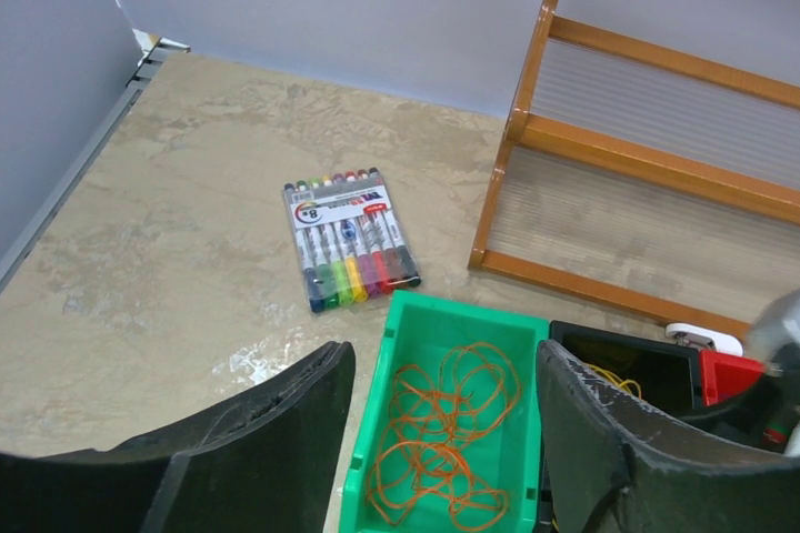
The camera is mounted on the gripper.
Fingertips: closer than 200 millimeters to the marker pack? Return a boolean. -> false
